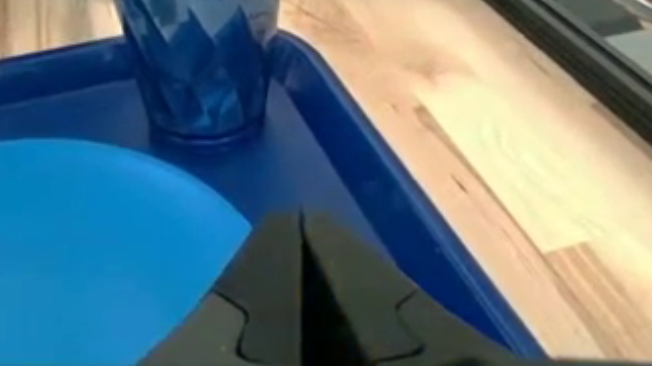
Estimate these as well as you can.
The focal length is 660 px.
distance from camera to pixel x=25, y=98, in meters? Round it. 0.36 m
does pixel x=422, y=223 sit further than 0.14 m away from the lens yes
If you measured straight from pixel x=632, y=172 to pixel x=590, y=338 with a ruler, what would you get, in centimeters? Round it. 11 cm
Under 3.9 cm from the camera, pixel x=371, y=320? no
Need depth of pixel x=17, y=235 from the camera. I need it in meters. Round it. 0.28 m
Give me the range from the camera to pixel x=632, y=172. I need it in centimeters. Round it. 35 cm
